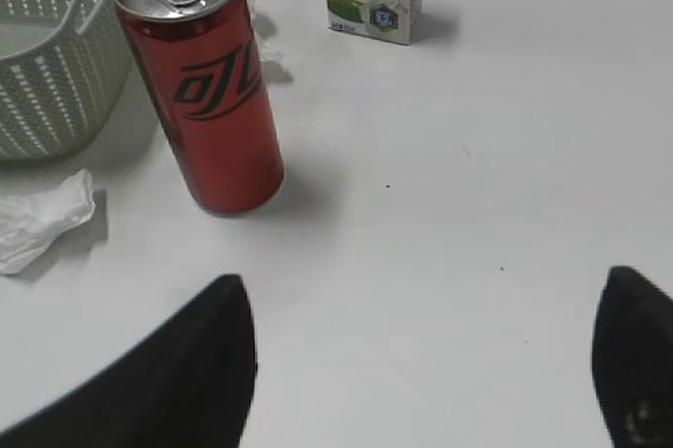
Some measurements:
### What is the projected distance from the fingertips to the basket near 63,58 along the approach direction?
A. 84 cm B. 47 cm C. 26 cm
C

### What's the sideways correction so the jaws line up with the basket near 63,58?
A. right: 19 cm B. left: 19 cm
B

